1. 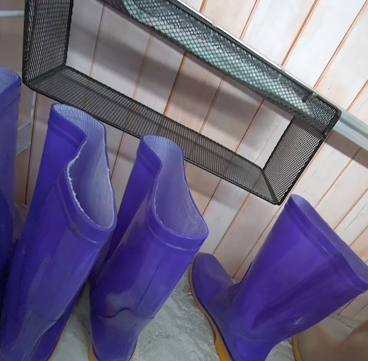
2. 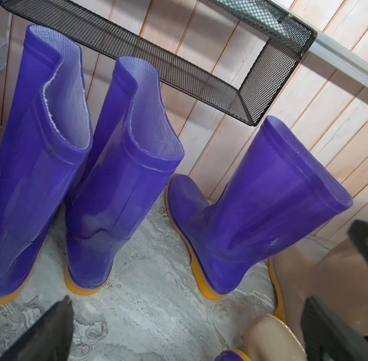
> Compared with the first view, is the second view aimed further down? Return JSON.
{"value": "yes"}
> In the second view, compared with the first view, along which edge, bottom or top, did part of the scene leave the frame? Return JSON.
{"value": "top"}
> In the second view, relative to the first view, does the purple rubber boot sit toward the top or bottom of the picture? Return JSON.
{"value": "top"}
